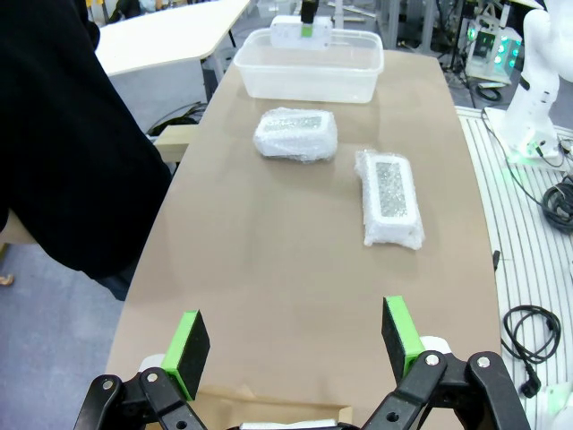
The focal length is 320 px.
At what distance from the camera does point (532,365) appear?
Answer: approximately 0.465 metres
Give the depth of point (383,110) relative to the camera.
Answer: approximately 0.687 metres
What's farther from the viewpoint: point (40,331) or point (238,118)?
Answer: point (40,331)
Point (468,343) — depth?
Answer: approximately 0.404 metres
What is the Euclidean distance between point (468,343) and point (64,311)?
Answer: approximately 1.827 metres
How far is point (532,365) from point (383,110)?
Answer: approximately 0.634 metres
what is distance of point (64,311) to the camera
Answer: approximately 1.421 metres
